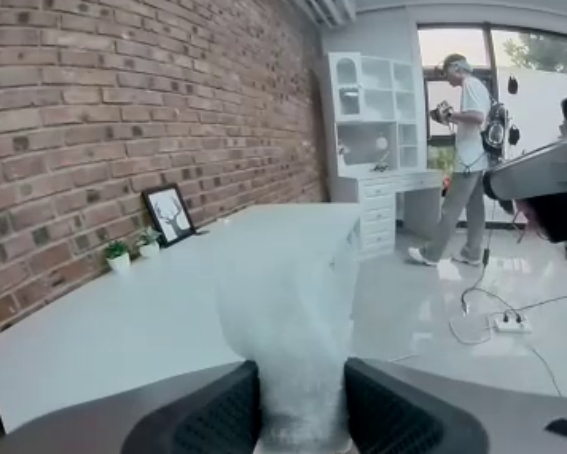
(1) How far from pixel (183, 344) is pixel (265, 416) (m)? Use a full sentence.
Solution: The Euclidean distance from pixel (265, 416) to pixel (183, 344) measures 0.28 meters.
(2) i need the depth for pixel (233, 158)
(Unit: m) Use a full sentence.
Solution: The depth of pixel (233, 158) is 1.20 meters.
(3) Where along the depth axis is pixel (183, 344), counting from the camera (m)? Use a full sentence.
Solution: The depth of pixel (183, 344) is 0.32 meters.
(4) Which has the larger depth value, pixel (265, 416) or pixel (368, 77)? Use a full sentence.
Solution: In terms of distance to the camera, between pixel (265, 416) and pixel (368, 77) the larger belongs to pixel (368, 77).
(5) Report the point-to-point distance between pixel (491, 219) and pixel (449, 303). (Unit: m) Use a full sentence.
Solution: A straight line from pixel (491, 219) to pixel (449, 303) would be 1.92 meters long.
